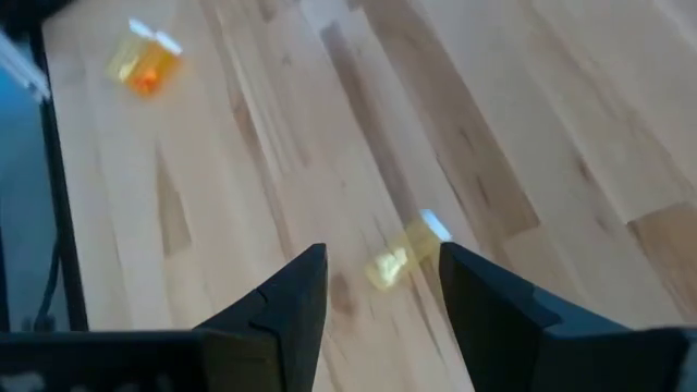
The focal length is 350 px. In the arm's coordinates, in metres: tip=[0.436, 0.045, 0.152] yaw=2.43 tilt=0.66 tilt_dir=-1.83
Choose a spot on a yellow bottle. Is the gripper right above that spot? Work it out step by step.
Yellow bottle: pixel (402, 259)
Spot straight below the gripper: (440, 268)
Gap right in the image ≈ -0.026 m
Gap up in the image ≈ 0.006 m
Image right, in the arm's axes = (cos(yaw), sin(yaw)) = (cos(2.43), sin(2.43)) = (-0.757, 0.653)
Image up, in the arm's axes = (-sin(yaw), cos(yaw)) = (-0.653, -0.757)
Move = gap right · image right + gap up · image up = -0.026 · (-0.757, 0.653) + 0.006 · (-0.653, -0.757) = (0.016, -0.022) m
New position = tip + move = (0.436, 0.045) + (0.016, -0.022) = (0.452, 0.023) m
Distance to move = √(0.016² + (-0.022)²) = 0.027 m
Lined up (within 0.02 m)? 0.027 ≥ 0.02, so no
